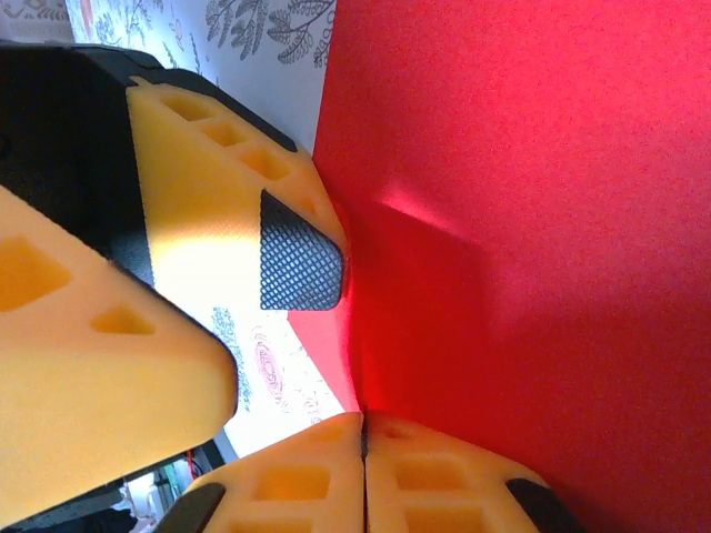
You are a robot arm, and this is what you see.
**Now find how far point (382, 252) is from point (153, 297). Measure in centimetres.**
4.8 cm

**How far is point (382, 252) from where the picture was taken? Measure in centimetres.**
9.2 cm

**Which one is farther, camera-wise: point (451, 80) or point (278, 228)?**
Point (278, 228)

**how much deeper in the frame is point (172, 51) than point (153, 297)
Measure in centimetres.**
12.7 cm

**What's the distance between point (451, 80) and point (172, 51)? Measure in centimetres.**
16.5 cm

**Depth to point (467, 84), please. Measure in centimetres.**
6.4 cm

